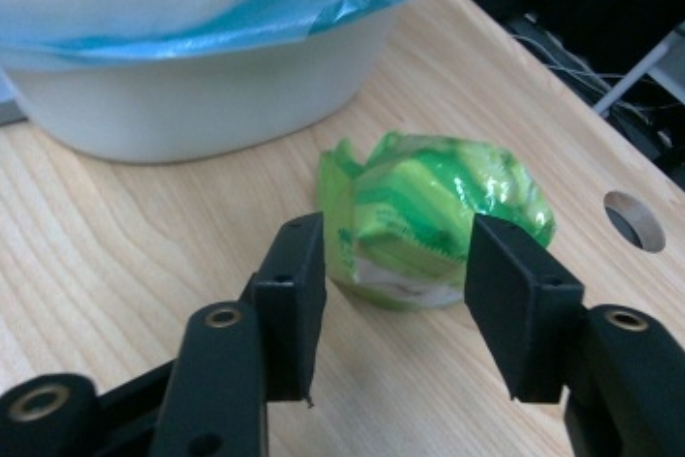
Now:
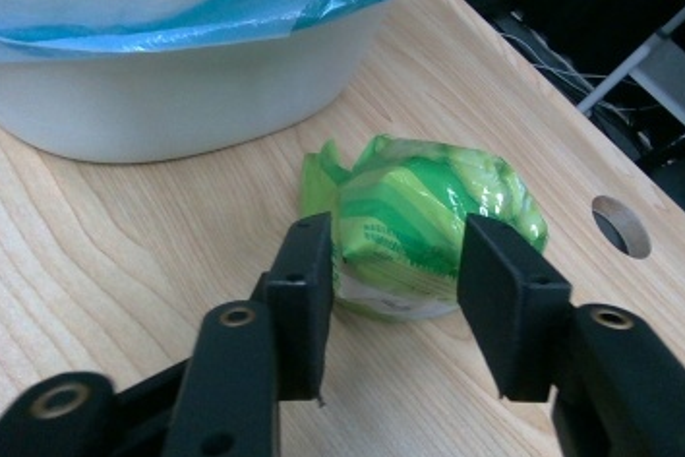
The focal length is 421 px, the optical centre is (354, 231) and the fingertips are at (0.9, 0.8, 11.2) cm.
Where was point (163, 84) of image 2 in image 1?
[190, 87]
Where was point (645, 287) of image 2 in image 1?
[659, 280]
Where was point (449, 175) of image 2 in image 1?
[457, 166]
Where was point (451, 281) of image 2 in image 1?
[460, 266]
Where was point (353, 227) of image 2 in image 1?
[366, 213]
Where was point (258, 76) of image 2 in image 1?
[276, 79]
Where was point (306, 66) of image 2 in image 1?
[321, 69]
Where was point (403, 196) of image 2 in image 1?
[413, 185]
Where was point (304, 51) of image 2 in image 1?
[319, 55]
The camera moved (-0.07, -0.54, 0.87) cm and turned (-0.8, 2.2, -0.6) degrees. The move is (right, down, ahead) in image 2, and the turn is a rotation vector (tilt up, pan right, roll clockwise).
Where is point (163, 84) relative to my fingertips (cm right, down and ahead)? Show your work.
In image 1: (190, 87)
Lens distortion: small
Corrected for the turn = (190, 87) rotated by (0.8, -2.2, 0.6) degrees = (172, 76)
Disparity in x = 172 - 163 = 9 px, too small to triangulate
Depth by eye ≈ 13.4 cm
Right of the camera = (x - centre x) * depth / focal length = (163 - 354) * 13.4 / 421 = -6.1 cm
Down from the camera = (y - centre y) * depth / focal length = (84 - 231) * 13.4 / 421 = -4.7 cm
Offset = (right, down, depth) - fingertips = (-6.1, -4.7, 13.4) - (0.9, 0.8, 11.2) = (-7.0, -5.5, 2.2) cm
If I closed now, would that point be between the fingertips? no
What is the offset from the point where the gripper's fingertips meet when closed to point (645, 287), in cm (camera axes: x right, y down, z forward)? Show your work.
In image 1: (659, 280)
Lens distortion: small
Corrected for the turn = (659, 280) rotated by (0.8, -2.2, 0.6) degrees = (634, 276)
Disparity in x = 634 - 645 = -11 px
Pixels from centre = 634 - 354 = 280 px
Depth = (focal length * move right - pixels from centre * move ahead) / disparity = (421 * (-0.07) - 280 * 0.87) / (-11) = (-29.47 - 243.6) / (-11) = -273.07 / (-11) = 24.8 cm
Right of the camera ≈ 17.3 cm
Down from the camera ≈ 3.3 cm
Offset = (right, down, depth) - fingertips = (17.3, 3.3, 24.8) - (0.9, 0.8, 11.2) = (16.4, 2.5, 13.6) cm
If I closed now, would that point be between the fingertips? no
